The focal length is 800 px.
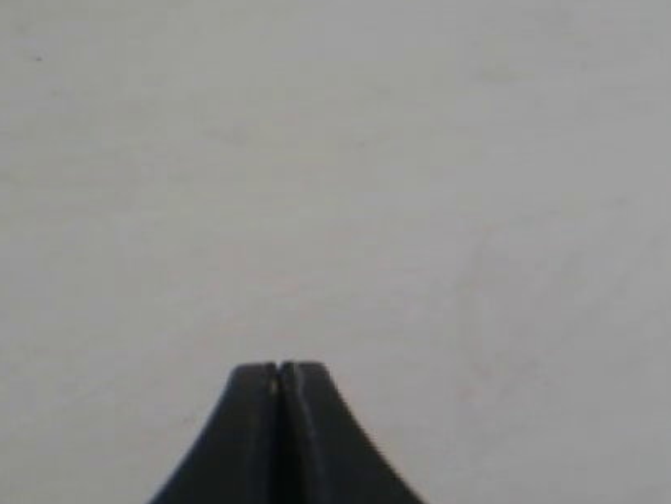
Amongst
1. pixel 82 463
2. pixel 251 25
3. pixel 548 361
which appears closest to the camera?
pixel 82 463

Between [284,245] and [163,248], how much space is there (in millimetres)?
38

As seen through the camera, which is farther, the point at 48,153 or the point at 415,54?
the point at 415,54

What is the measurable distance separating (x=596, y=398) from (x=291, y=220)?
10.4 cm

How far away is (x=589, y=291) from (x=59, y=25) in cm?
20.0

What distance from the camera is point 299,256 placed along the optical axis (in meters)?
0.254

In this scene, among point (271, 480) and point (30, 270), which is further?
point (30, 270)

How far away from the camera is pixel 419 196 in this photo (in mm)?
266

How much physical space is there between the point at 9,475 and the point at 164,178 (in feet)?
0.327

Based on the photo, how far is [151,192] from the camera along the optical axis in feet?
0.843

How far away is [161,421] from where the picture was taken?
231mm

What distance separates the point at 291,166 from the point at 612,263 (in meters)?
0.106

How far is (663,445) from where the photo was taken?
24.3cm

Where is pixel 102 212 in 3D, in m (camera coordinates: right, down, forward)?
(-0.074, -0.012, 0.253)

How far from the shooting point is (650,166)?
277 mm

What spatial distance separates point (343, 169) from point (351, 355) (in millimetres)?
62

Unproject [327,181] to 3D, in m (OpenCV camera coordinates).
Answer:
(-0.003, -0.023, 0.265)

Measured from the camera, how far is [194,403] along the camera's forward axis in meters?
0.234

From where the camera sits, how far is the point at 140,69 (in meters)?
0.275

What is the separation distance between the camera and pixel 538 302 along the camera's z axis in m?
0.256

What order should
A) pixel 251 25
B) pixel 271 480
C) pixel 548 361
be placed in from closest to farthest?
pixel 271 480, pixel 548 361, pixel 251 25

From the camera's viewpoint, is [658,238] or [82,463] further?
[658,238]

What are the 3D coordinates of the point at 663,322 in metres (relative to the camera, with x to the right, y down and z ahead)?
(0.099, 0.021, 0.257)
